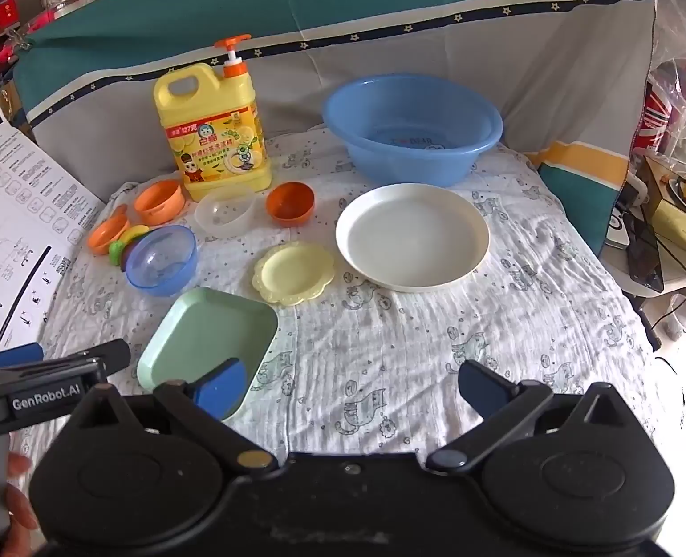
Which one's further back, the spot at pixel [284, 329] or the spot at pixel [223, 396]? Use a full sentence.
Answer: Given the spot at pixel [284, 329] and the spot at pixel [223, 396], the farther one from the lens is the spot at pixel [284, 329].
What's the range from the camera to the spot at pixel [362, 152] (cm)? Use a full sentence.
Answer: Relative to the camera, the spot at pixel [362, 152] sits at a depth of 43 cm.
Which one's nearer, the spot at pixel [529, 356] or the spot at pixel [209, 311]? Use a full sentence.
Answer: Comparing how far the spot at pixel [529, 356] and the spot at pixel [209, 311] are from the camera, the nearer is the spot at pixel [529, 356].
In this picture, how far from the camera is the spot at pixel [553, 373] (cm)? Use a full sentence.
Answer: The range from the camera to the spot at pixel [553, 373] is 27 cm.
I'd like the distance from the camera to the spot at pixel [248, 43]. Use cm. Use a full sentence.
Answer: Along the camera's viewing axis, the spot at pixel [248, 43] is 48 cm out.
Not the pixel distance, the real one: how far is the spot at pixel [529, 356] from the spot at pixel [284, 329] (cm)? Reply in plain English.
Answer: Straight-line distance, the spot at pixel [529, 356] to the spot at pixel [284, 329]: 25 cm.
